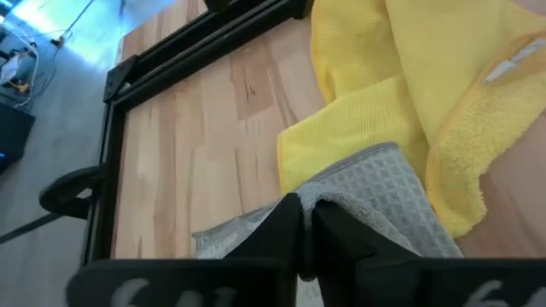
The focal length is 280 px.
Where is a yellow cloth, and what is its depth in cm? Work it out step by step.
Pixel: (406, 55)
Edge pixels: (316, 76), (525, 130)
Span in the image = √((525 − 316)² + (130 − 76)²) = 216 px
Actual span ≈ 15.8 cm
Distance = focal length × actual span / span in the image = 280 × 15.8 / 216 = 20.5 cm
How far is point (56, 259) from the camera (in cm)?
171.0
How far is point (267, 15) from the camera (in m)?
0.317
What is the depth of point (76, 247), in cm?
166.7
